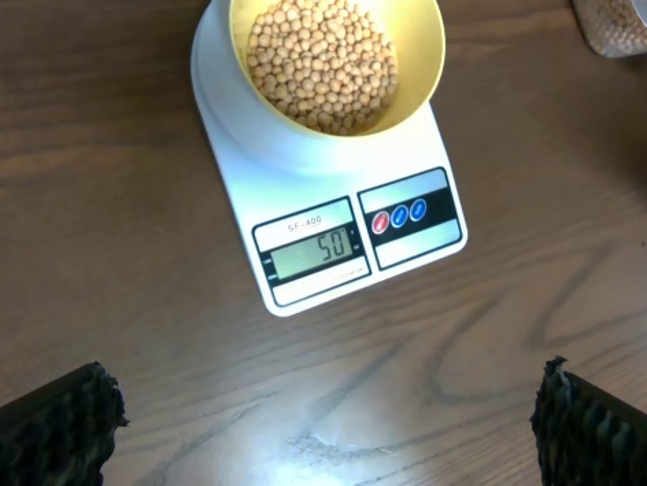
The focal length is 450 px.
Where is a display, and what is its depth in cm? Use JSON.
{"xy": [325, 247], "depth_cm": 29.2}
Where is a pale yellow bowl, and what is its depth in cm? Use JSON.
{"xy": [407, 35], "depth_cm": 27.2}
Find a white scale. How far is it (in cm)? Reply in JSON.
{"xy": [347, 206], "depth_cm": 29.4}
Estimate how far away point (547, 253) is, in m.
0.351
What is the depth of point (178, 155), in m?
0.292
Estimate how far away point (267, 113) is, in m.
0.227
